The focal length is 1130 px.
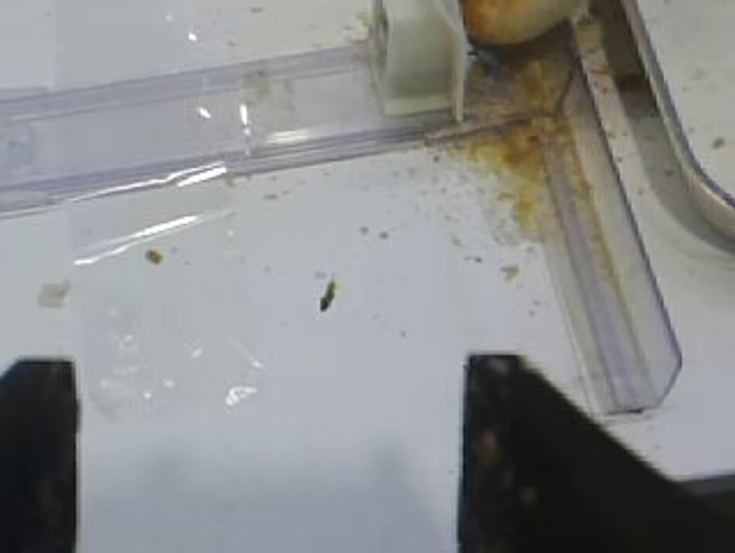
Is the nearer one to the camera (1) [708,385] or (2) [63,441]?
(2) [63,441]

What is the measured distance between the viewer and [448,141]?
314 mm

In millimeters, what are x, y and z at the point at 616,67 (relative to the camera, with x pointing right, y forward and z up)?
(70, 323, 59)

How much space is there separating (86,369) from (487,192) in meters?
0.116

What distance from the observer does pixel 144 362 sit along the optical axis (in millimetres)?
287

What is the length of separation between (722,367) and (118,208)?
0.523 feet

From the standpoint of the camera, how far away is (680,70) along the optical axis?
0.320 metres

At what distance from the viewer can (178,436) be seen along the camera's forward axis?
279mm

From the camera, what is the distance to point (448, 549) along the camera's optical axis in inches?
10.56

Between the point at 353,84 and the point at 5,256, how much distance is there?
4.28 inches

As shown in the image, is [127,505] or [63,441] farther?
[127,505]

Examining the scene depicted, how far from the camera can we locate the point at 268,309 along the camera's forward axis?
0.293 meters

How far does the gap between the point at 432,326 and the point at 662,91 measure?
89mm

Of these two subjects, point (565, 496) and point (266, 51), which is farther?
point (266, 51)

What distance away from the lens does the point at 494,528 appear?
10.8 cm

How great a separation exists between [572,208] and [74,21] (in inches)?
6.17

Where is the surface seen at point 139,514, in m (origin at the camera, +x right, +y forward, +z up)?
(-0.054, 0.271, -0.056)

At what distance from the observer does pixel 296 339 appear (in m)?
0.289

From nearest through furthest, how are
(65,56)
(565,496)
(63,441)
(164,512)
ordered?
(565,496), (63,441), (164,512), (65,56)

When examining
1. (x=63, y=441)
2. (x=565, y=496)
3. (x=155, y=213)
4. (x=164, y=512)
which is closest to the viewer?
(x=565, y=496)

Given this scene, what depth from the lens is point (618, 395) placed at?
283 millimetres

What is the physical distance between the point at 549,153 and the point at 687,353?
0.063 metres

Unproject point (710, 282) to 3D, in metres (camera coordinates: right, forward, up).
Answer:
(0.086, 0.297, -0.001)
